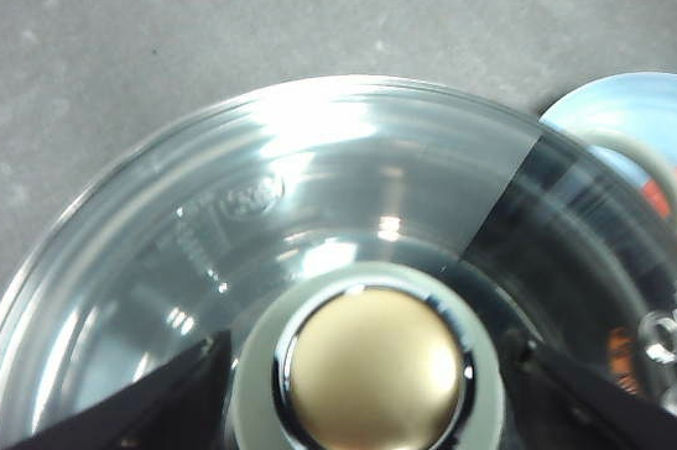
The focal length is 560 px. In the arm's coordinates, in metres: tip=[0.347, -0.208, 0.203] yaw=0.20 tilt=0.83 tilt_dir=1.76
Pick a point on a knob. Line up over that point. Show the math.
Knob: pixel (371, 382)
Where the gripper would land: (368, 346)
Offset right in the image: about 0.001 m
Offset up in the image: about -0.008 m
Image right, in the arm's axes = (cos(yaw), sin(yaw)) = (cos(0.20), sin(0.20)) = (0.980, 0.199)
Image up, in the arm's axes = (-sin(yaw), cos(yaw)) = (-0.199, 0.980)
Move = offset right * image right + offset up * image up = 0.001 * (0.980, 0.199) + (-0.008) * (-0.199, 0.980) = (0.003, -0.008) m
Goal = tip + move = (0.347, -0.208) + (0.003, -0.008) = (0.350, -0.216) m
Distance to move = sqrt(0.003^2 + (-0.008)^2) = 0.009 m
Already lined up (within 0.02 m)? 0.009 < 0.02, so yes
